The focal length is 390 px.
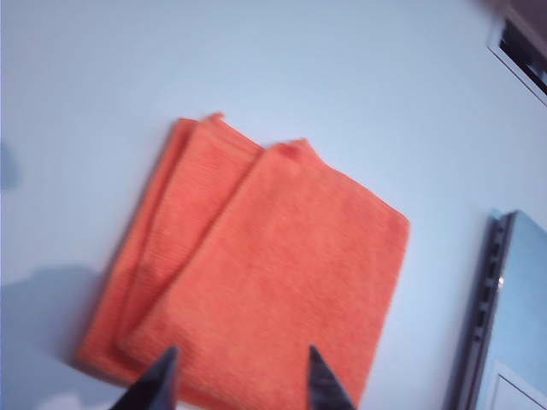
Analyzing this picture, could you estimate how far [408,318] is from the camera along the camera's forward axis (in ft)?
0.913

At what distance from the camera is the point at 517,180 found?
381mm

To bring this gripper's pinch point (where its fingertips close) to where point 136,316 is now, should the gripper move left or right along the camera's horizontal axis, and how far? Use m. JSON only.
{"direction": "left", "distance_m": 0.059}

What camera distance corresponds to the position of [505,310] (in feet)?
0.964

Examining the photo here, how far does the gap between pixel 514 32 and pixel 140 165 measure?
0.462 meters

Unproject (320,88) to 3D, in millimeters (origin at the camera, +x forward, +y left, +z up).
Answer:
(297, -31, 90)

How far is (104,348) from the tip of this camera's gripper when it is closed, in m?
0.114

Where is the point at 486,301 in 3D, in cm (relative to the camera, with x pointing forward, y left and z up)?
(30.0, -15.8, -7.4)

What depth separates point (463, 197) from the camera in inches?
13.35

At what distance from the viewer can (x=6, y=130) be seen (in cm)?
19.6

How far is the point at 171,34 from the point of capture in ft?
0.825

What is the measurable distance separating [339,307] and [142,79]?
18.4cm

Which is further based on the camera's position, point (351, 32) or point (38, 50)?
point (351, 32)

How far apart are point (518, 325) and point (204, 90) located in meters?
0.287

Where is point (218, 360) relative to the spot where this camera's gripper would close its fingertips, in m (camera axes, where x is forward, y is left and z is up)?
(0.094, 0.021, -0.037)

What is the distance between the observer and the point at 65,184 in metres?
0.202

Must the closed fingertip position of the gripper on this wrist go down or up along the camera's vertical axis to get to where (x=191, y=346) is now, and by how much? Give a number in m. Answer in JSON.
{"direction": "down", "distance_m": 0.028}

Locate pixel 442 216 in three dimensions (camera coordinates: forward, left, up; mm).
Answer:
(321, -133, -9)

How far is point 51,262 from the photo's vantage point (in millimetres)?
190

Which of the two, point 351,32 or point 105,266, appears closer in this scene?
point 105,266

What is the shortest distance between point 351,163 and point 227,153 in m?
0.103

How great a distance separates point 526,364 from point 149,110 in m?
0.320

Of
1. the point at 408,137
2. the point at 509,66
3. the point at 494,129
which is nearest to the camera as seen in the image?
the point at 408,137

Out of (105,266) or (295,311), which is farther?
(295,311)

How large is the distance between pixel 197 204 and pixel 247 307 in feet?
0.207

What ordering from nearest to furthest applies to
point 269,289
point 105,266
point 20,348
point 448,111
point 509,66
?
point 20,348
point 105,266
point 269,289
point 448,111
point 509,66

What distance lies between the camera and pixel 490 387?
26.8 cm
